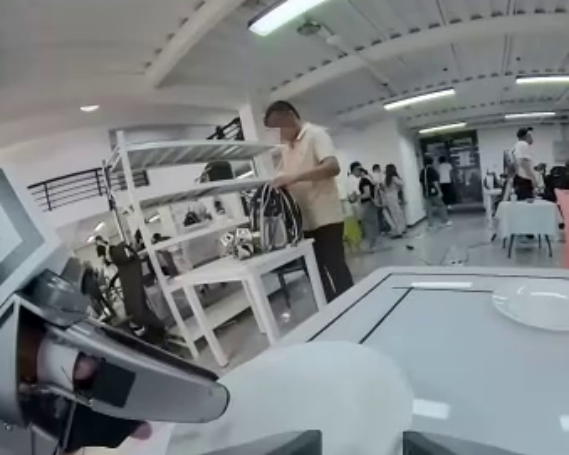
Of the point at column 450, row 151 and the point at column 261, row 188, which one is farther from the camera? point at column 450, row 151
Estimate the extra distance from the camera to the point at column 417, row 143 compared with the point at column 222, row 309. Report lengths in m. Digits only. 3.11
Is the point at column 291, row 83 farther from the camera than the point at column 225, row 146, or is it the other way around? point at column 291, row 83
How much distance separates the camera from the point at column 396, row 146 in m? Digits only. 5.27
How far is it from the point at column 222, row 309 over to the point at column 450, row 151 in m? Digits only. 5.97
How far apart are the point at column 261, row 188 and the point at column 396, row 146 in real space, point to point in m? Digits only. 4.68
